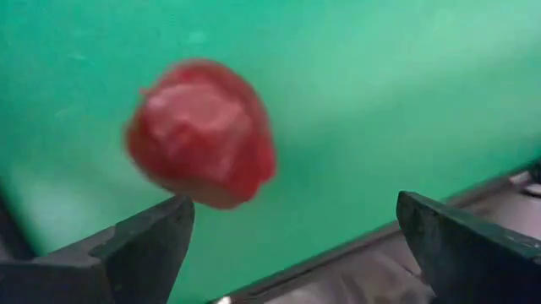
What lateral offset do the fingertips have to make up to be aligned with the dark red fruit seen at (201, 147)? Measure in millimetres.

left 42 mm

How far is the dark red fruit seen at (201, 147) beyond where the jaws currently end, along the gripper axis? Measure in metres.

0.020 m

